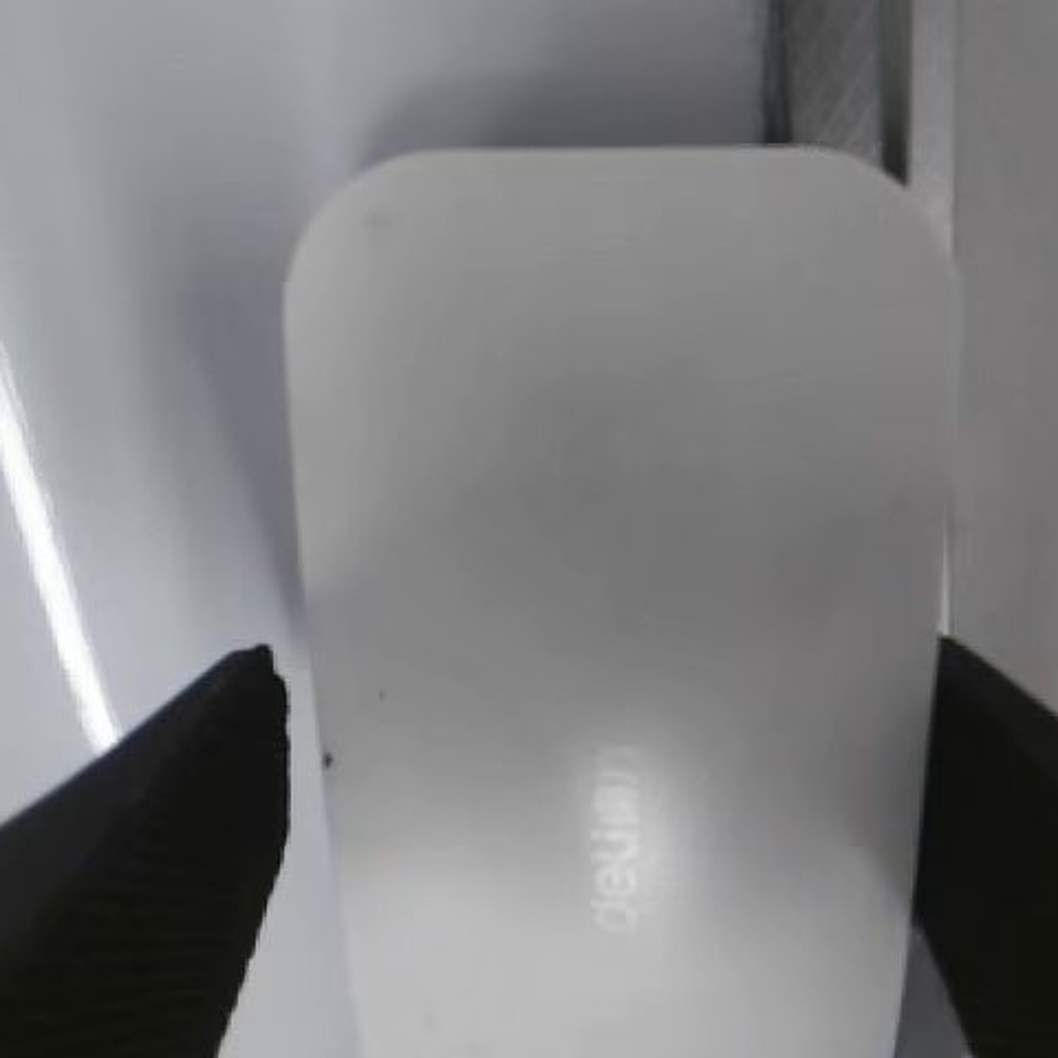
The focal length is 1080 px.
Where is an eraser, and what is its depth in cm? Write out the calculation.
Location: (613, 441)
Edges: (305, 602), (940, 602)
Size in the image = 940 - 305 = 635 px
Physical size ~ 6.3 cm
Distance = focal length * physical size / size in the image = 1080 * 6.3 / 635 = 10.7 cm
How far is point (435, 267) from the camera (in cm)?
10.1
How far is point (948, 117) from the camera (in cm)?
11.7
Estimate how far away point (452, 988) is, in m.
0.12
